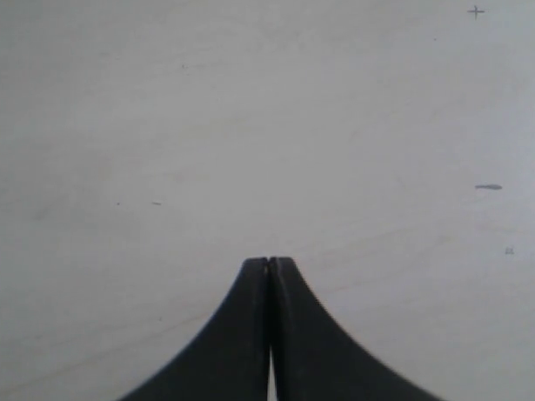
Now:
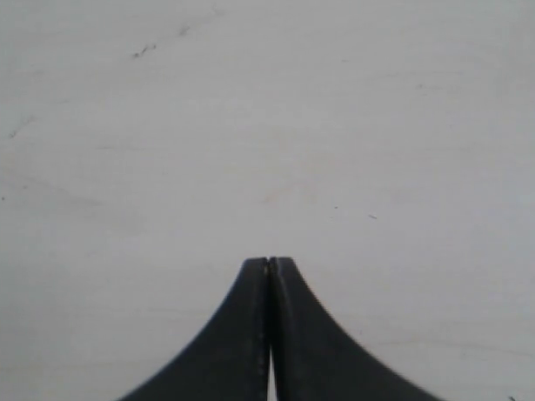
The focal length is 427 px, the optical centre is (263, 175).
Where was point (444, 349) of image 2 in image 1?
hidden
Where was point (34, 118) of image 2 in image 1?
out of view
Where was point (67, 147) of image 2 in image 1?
out of view
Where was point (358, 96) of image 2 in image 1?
[127, 86]
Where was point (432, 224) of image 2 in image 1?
[217, 196]
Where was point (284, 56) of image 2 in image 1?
[40, 59]
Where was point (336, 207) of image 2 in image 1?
[121, 203]
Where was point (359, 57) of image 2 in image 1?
[122, 48]
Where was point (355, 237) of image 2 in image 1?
[145, 227]
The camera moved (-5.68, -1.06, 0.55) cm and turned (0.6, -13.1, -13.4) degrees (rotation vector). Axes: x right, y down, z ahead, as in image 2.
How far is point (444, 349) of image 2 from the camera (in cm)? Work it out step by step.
Same point in image 1: hidden, so can't triangulate
Depth by eye: about 18.6 cm
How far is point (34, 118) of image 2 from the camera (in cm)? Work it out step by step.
Same point in image 1: out of view, so can't triangulate
Depth by eye: about 23.4 cm
